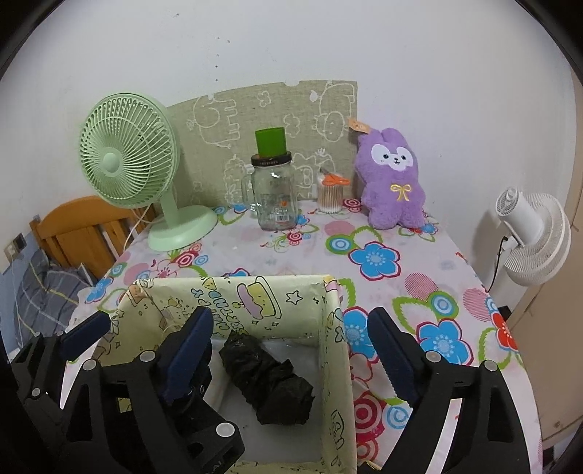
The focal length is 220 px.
What distance separates point (x=267, y=339) from the camera? In cm, please. Just the number. Answer: 21.6
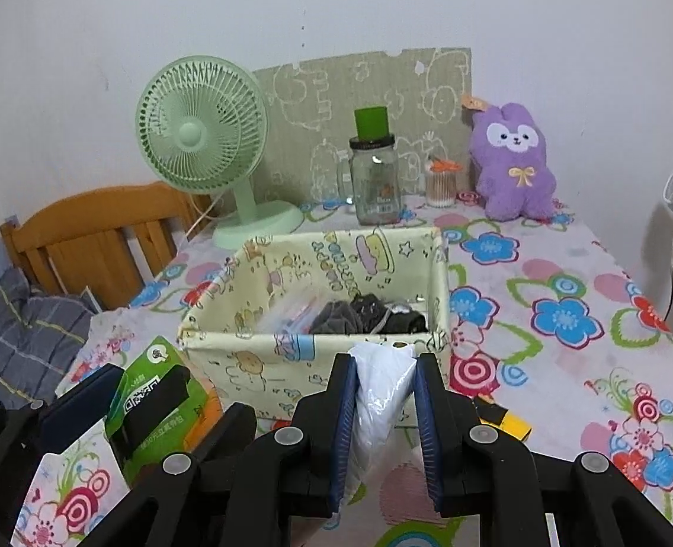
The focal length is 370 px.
What distance separates point (x=317, y=149) from the camera? In cm, please. Just the number. Answer: 68.1
